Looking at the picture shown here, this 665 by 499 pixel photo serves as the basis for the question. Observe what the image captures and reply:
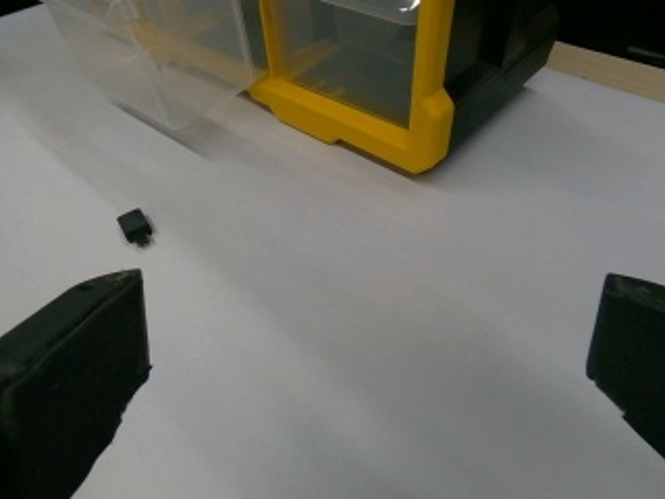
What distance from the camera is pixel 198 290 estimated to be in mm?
227

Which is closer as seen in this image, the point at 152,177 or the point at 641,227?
the point at 641,227

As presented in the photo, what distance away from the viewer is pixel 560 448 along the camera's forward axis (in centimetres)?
16.8

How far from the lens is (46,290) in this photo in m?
0.232

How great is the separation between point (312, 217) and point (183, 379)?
0.111 m

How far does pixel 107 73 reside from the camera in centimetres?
29.8

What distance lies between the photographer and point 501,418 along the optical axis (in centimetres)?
17.6

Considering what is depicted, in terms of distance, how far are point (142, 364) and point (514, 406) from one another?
5.87 inches

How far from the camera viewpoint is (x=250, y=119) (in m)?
0.327

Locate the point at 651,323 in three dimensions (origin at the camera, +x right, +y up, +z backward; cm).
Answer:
(5.2, -1.2, -7.4)

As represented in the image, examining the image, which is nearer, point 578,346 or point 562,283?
point 578,346

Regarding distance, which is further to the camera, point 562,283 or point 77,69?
point 77,69

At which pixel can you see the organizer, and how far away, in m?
(402, 71), 0.239 m

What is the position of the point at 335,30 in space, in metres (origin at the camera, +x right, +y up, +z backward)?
(0.002, 0.123, -0.253)

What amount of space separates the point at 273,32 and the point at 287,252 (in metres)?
0.154

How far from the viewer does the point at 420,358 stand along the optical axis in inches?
7.67

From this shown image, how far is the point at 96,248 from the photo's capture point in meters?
0.250

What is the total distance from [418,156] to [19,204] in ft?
0.816
